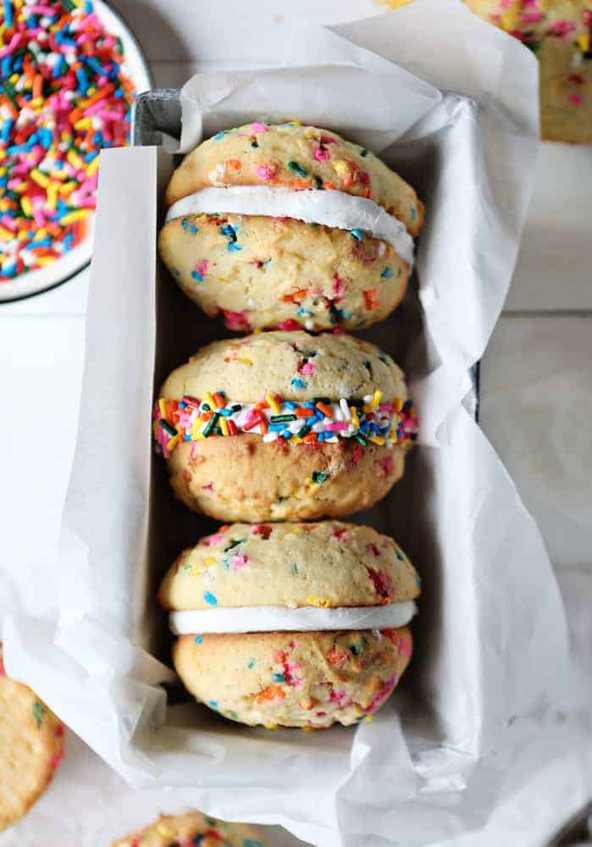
[request] I'm about to grab the cookie sandwich at <293, 622>. How wide is it?
1: 2.7 in
2: 1.7 in
3: 4.2 in
4: 1.1 in
[reply] 1
[request] Give me the longest visible dimension of the white frosting filling at <301, 211>.
1: 2.7 in
2: 5.5 in
3: 3.8 in
4: 7.9 in
[reply] 1
[request] how big is the golden brown cookie top at <290, 569> lengthwise
1: 5.7 in
2: 11.6 in
3: 2.8 in
4: 23.9 in
[reply] 3
